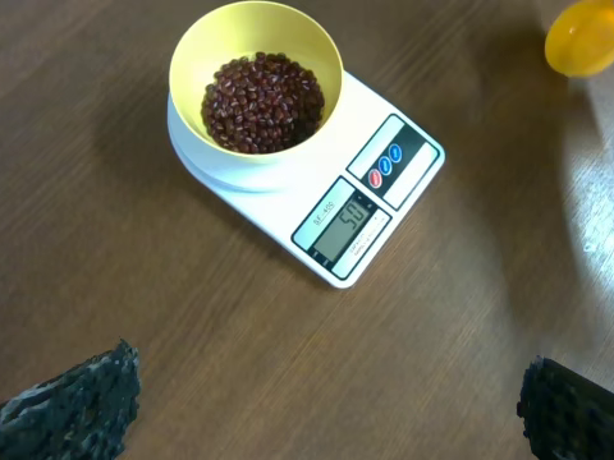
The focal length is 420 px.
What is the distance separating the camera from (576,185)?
1.192 ft

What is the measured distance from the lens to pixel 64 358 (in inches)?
13.01

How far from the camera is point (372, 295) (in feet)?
1.120

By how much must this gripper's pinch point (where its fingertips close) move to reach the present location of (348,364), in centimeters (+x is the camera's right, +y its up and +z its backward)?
(2.7, -7.4, -23.4)

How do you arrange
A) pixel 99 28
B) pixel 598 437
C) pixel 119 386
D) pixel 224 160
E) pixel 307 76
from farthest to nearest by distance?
pixel 99 28, pixel 307 76, pixel 224 160, pixel 119 386, pixel 598 437

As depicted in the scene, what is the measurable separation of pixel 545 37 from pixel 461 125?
0.138m

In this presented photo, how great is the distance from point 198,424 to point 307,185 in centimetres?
20.2

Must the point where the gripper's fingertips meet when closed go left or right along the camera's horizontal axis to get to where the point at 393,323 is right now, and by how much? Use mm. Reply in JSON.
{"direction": "right", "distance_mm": 65}

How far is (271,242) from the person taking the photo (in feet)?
1.150

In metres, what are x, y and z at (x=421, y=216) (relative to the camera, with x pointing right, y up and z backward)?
(0.100, 0.012, -0.356)

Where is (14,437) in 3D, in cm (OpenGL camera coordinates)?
(-4.2, -3.0, -6.3)

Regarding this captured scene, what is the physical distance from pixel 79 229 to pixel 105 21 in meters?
0.198

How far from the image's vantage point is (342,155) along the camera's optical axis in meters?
0.342

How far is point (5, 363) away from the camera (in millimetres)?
330

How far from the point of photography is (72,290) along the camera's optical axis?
34.2 centimetres

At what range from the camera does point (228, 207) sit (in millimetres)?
357

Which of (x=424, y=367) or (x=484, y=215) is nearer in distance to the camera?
(x=424, y=367)

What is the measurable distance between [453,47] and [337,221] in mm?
216

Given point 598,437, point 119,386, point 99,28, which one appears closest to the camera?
point 598,437

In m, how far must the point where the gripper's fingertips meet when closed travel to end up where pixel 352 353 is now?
0.247

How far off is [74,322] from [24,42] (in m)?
0.258

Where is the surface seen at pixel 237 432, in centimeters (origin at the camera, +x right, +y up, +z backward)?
(-5.2, -15.4, -31.8)

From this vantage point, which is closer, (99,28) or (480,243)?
(480,243)

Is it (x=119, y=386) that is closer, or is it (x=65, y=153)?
(x=119, y=386)

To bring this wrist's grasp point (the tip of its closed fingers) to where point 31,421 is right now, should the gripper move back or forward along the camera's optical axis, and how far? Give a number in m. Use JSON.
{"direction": "back", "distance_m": 0.028}

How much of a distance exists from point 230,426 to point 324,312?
0.364 ft

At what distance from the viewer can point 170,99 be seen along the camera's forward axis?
0.284m
